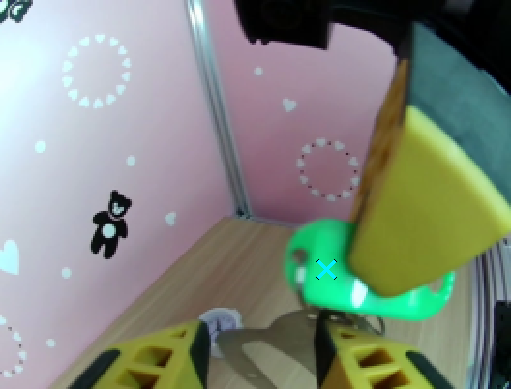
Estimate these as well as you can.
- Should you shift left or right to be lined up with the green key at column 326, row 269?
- Right
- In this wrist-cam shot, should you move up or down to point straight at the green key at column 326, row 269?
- Up
